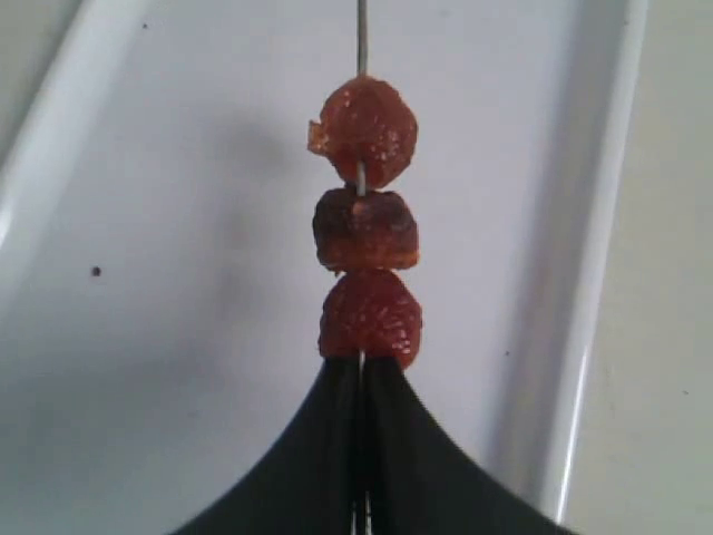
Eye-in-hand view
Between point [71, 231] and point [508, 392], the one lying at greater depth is point [71, 231].
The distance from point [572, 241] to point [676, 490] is 6.9 centimeters.
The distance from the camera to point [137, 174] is 18.9 centimeters.
